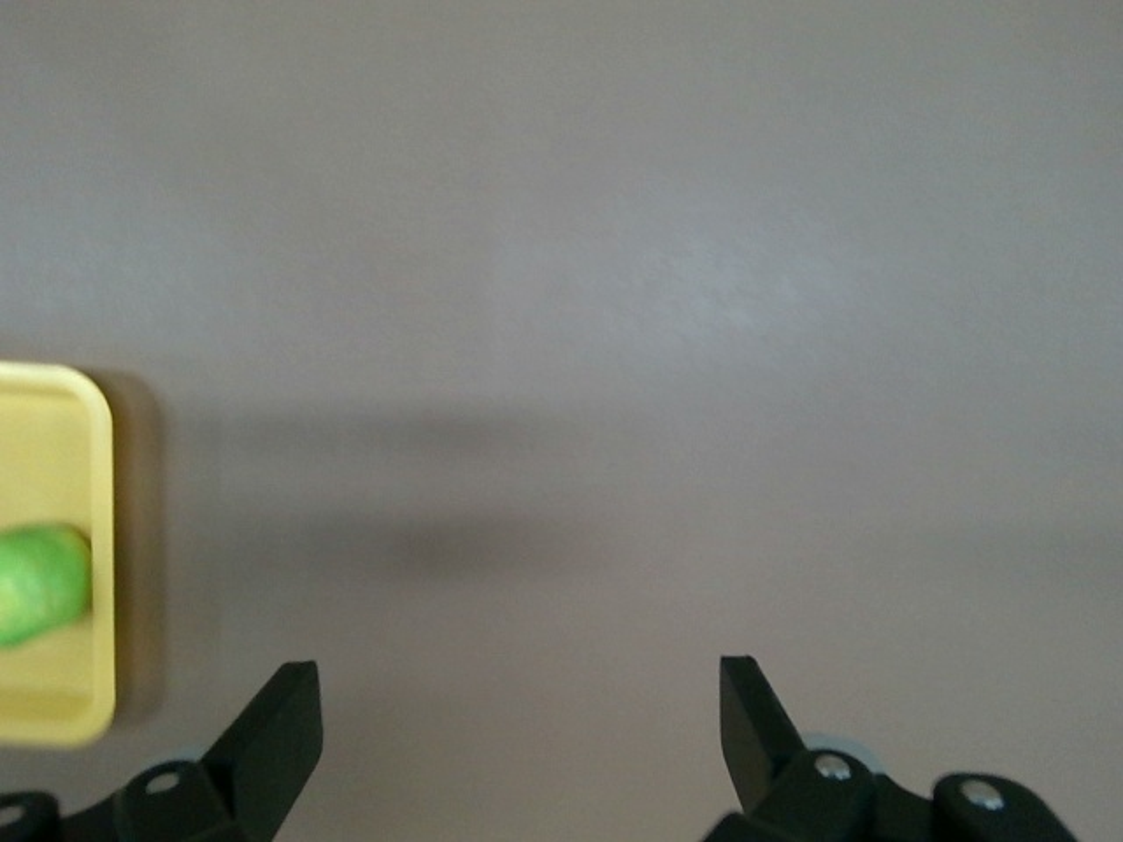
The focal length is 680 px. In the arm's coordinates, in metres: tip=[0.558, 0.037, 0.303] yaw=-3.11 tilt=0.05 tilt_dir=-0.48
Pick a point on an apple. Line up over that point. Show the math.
Apple: at (39, 585)
Spot straight below the gripper: (564, 468)
Gap right in the picture ≈ -0.333 m
Gap up in the picture ≈ -0.062 m
Picture right, in the arm's axes = (cos(yaw), sin(yaw)) = (cos(-3.11), sin(-3.11)) = (-1.000, -0.032)
Picture up, in the arm's axes = (-sin(yaw), cos(yaw)) = (0.032, -1.000)
Move = gap right × picture right + gap up × picture up = -0.333 × (-1.000, -0.032) + (-0.062) × (0.032, -1.000) = (0.331, 0.073) m
Target = tip + move = (0.558, 0.037) + (0.331, 0.073) = (0.889, 0.110) m
Distance to move = √(0.331² + 0.073²) = 0.339 m
Already lined up (within 0.02 m)? 0.339 ≥ 0.02, so no
